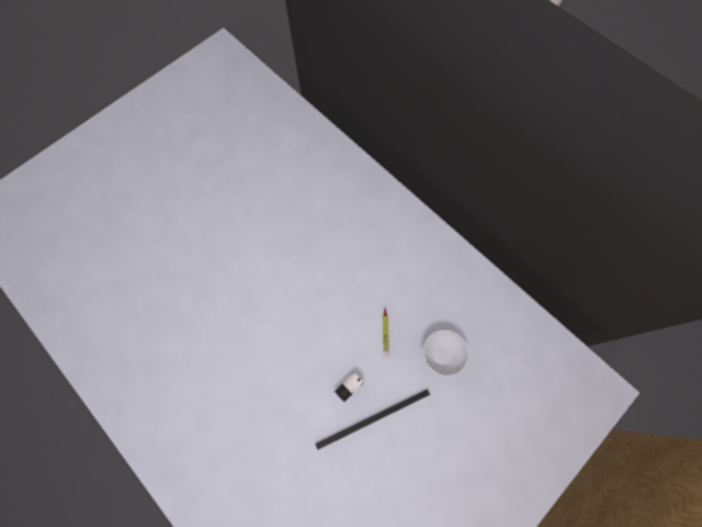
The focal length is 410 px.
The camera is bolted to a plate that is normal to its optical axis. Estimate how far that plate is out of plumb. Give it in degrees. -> 71
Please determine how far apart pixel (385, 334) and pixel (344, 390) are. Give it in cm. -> 15.8
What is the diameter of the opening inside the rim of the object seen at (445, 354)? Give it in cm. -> 9.6
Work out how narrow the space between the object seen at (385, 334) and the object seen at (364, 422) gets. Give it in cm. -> 10.0
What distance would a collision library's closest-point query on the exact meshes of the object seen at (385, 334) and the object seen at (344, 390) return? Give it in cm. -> 7.4
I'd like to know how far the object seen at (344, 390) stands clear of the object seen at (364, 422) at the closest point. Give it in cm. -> 5.0
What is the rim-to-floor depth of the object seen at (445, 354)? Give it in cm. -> 4.1
